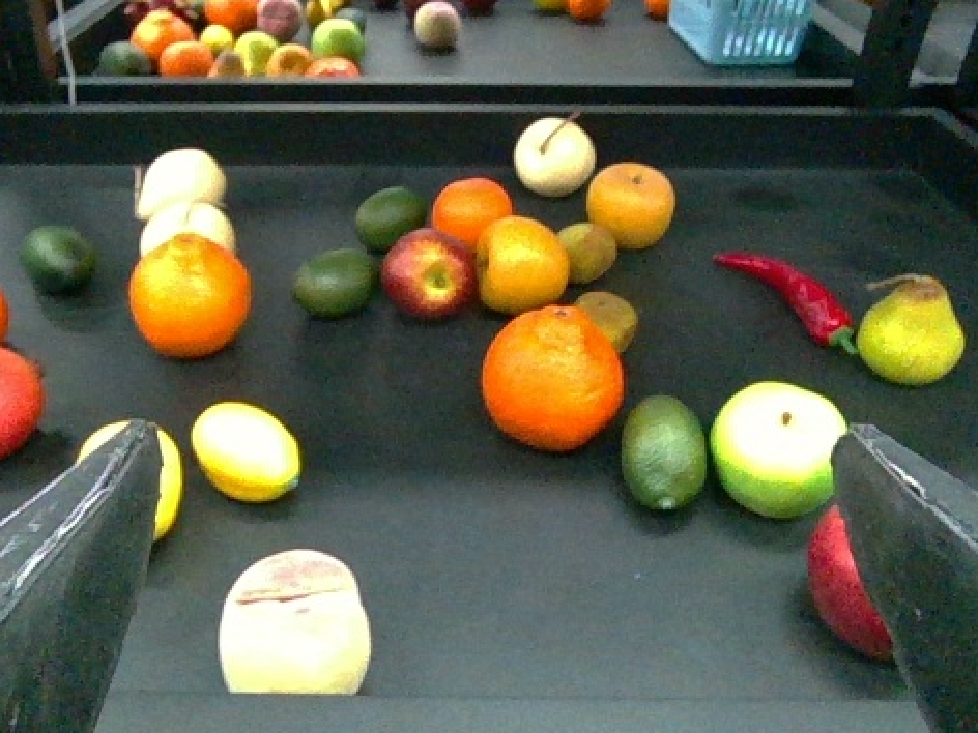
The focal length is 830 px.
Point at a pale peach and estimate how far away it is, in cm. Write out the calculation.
Position in the image: (295, 620)
Edges: (220, 622), (369, 622)
Size in the image = 369 - 220 = 149 px
Actual size ≈ 7.6 cm
Depth = focal length × actual size / size in the image = 830 × 7.6 / 149 = 42.3 cm
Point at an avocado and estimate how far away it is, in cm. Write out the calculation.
Position in the image: (666, 452)
Edges: (620, 453), (707, 453)
Size in the image = 707 - 620 = 87 px
Actual size ≈ 5.6 cm
Depth = focal length × actual size / size in the image = 830 × 5.6 / 87 = 53.4 cm
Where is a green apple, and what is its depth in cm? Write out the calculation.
Position in the image: (778, 448)
Edges: (759, 514), (789, 383)
Size in the image = √((789 - 759)² + (514 - 383)²) = 134 px
Actual size ≈ 9.1 cm
Depth = focal length × actual size / size in the image = 830 × 9.1 / 134 = 56.4 cm
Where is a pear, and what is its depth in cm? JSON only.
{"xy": [910, 332], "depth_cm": 64.6}
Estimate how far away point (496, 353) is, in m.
0.603
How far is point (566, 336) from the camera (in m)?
0.590
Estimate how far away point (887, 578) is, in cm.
8.9
